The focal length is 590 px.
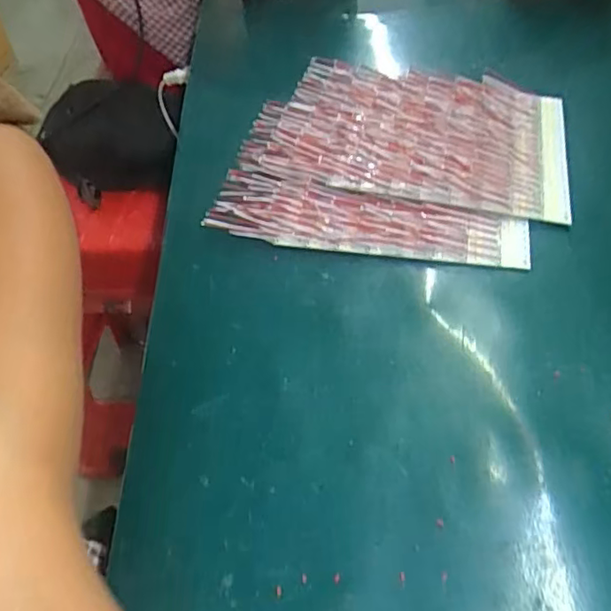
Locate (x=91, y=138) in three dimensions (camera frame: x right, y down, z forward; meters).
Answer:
(-0.280, -0.218, 0.778)

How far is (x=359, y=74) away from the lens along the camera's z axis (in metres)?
0.429

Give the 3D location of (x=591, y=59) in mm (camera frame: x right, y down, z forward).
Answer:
(224, -193, 467)

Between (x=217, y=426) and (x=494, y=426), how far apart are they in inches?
4.67

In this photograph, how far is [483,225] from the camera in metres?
0.333

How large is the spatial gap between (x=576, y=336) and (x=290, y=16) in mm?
473

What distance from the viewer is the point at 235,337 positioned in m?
0.294

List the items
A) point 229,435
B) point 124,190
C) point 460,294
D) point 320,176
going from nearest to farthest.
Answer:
point 229,435 < point 460,294 < point 320,176 < point 124,190

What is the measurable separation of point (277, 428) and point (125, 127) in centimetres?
62.7

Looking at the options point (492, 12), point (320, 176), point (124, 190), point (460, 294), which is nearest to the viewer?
point (460, 294)

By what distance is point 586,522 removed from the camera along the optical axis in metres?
0.220

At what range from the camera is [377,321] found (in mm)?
296

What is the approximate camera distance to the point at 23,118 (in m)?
0.257

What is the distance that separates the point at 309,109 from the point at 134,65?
2.616ft

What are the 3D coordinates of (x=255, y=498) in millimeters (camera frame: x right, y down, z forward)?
(-20, 77, 236)

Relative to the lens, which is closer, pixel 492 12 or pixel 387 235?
pixel 387 235

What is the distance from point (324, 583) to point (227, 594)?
0.035 m

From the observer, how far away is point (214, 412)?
265mm

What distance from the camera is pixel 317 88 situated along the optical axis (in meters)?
0.416

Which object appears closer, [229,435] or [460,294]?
[229,435]

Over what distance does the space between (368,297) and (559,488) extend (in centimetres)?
12.6

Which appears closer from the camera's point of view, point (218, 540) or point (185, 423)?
point (218, 540)

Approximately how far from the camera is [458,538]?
220 mm
